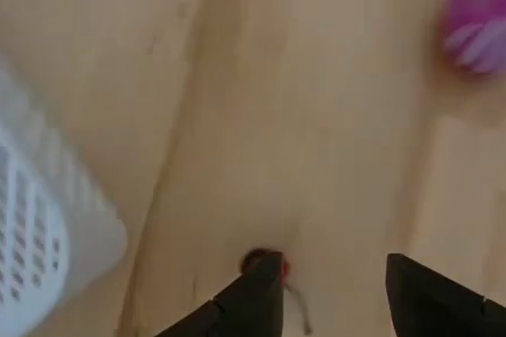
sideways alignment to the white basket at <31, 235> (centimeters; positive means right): -13.7
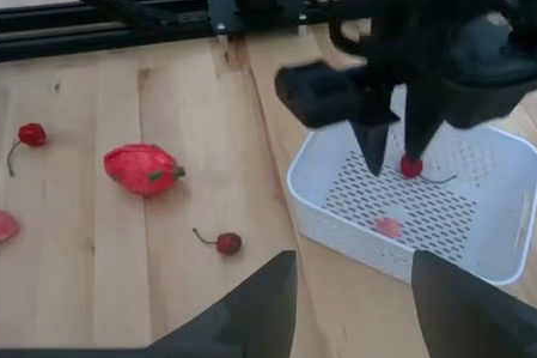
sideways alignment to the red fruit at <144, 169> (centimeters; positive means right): -17.7
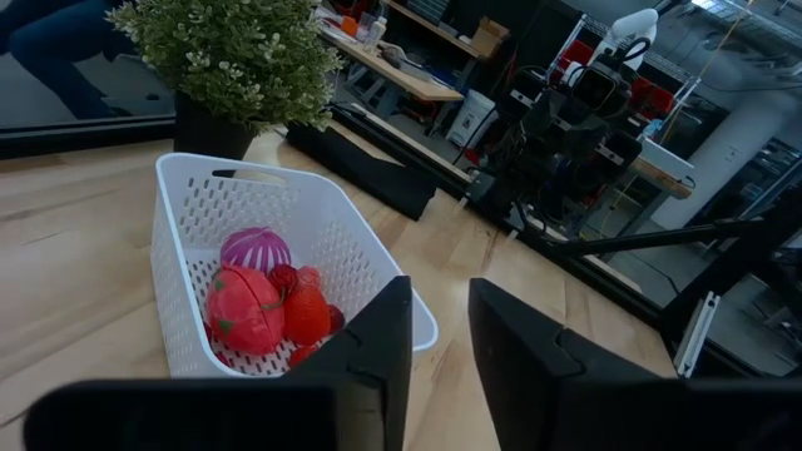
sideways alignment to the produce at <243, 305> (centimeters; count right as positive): -11.3
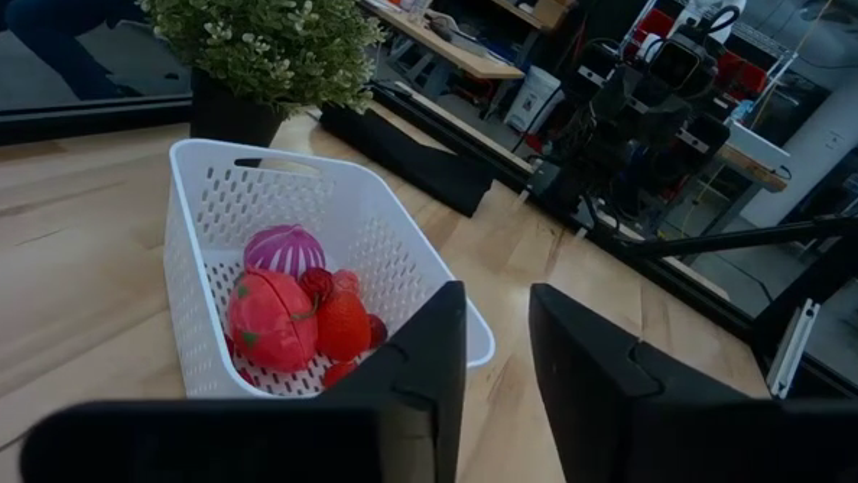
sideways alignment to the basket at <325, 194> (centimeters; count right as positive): -11.0
